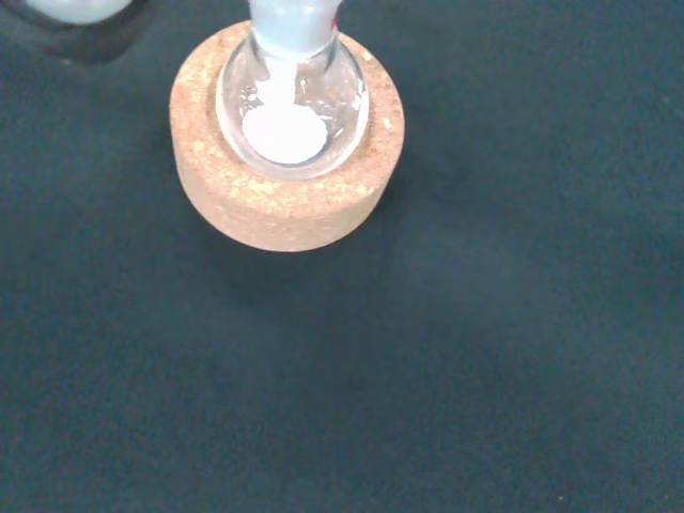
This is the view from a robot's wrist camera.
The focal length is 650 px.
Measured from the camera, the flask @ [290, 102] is 8.2 in away.
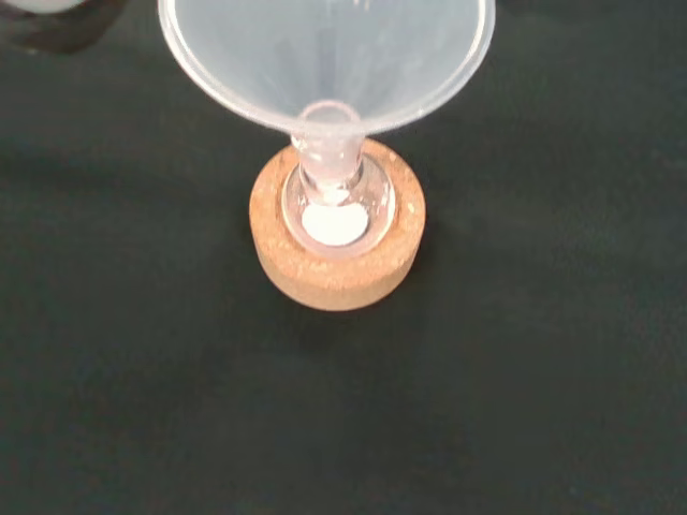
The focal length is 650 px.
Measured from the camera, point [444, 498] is 10.8 in away.
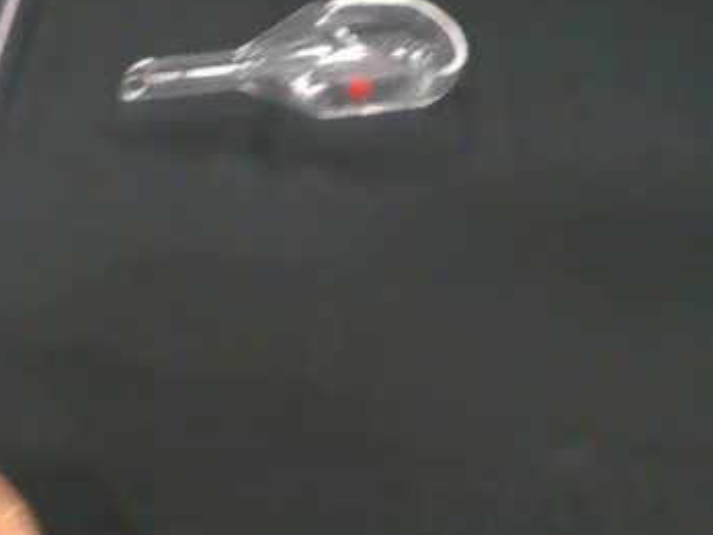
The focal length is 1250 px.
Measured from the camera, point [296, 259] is 14.4 in away.
